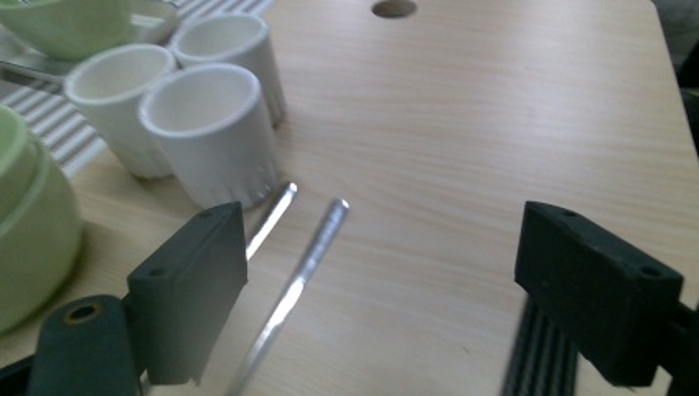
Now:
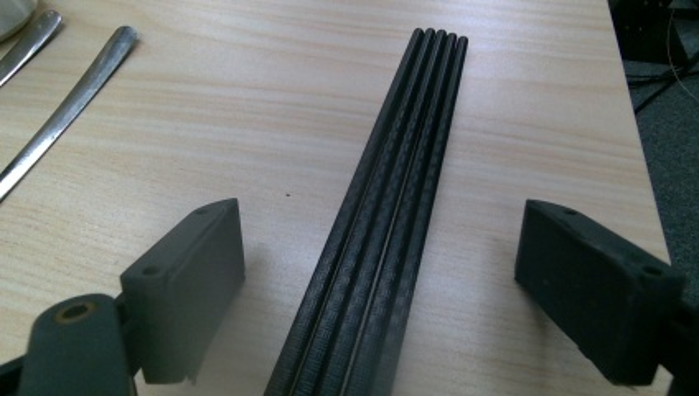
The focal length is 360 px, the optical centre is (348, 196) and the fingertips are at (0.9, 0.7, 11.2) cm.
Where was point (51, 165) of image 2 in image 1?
[304, 303]
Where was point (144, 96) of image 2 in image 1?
[356, 255]
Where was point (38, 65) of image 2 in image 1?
[283, 222]
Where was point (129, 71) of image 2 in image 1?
[344, 233]
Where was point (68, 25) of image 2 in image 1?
[299, 192]
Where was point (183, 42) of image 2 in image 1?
[376, 210]
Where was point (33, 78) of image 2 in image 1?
[281, 232]
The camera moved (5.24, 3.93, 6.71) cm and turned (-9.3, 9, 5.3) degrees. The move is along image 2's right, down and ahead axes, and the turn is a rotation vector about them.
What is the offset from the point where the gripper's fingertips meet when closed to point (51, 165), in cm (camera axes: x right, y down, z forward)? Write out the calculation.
In image 1: (304, 303)
Lens distortion: small
Without the rotation = (304, 303) rotated by (9.3, -9, -5.3) degrees = (255, 250)
Shift in x = 255 − 51 = 204 px
Pixels from centre = 255 − 348 = -93 px
Depth = (focal length × move right − pixels from centre × move ahead) / shift = (360 × 5.24 − (-93) × 6.71) / 204 = (1886.4 − (-624.03)) / 204 = 2510.43 / 204 = 12.3 cm
Right of the camera ≈ -10.3 cm
Down from the camera ≈ -1.1 cm
Offset = (right, down, depth) − fingertips = (-10.3, -1.1, 12.3) − (0.9, 0.7, 11.2) = (-11.2, -1.8, 1.1) cm
Between the fingers? no
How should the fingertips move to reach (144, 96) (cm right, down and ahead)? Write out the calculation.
In image 1: (356, 255)
Lens distortion: small
Without the rotation = (356, 255) rotated by (9.3, -9, -5.3) degrees = (302, 198)
Shift in x = 302 − 144 = 158 px
Pixels from centre = 302 − 348 = -46 px
Depth = (focal length × move right − pixels from centre × move ahead) / shift = (360 × 5.24 − (-46) × 6.71) / 158 = (1886.4 − (-308.66)) / 158 = 2195.06 / 158 = 13.9 cm
Right of the camera = (x − centre x) × depth / focal length = (144 − 348) × 13.9 / 360 = -7.9 cm
Down from the camera = (y − centre y) × depth / focal length = (96 − 196) × 13.9 / 360 = -3.9 cm
Offset = (right, down, depth) − fingertips = (-7.9, -3.9, 13.9) − (0.9, 0.7, 11.2) = (-8.8, -4.6, 2.7) cm
Between the fingers? no
